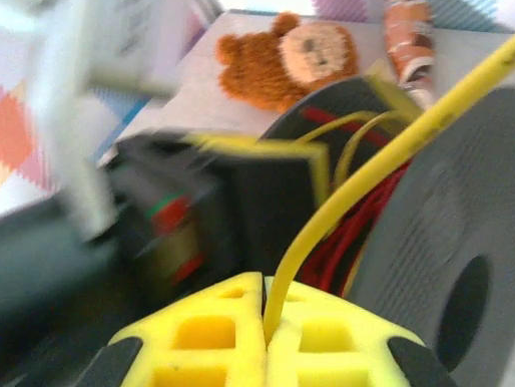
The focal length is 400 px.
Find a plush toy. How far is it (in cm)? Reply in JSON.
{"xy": [278, 65], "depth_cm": 50.2}
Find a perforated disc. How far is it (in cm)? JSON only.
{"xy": [449, 261], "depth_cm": 13.9}
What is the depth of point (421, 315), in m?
0.133
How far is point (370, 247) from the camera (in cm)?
11.2
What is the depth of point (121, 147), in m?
0.138
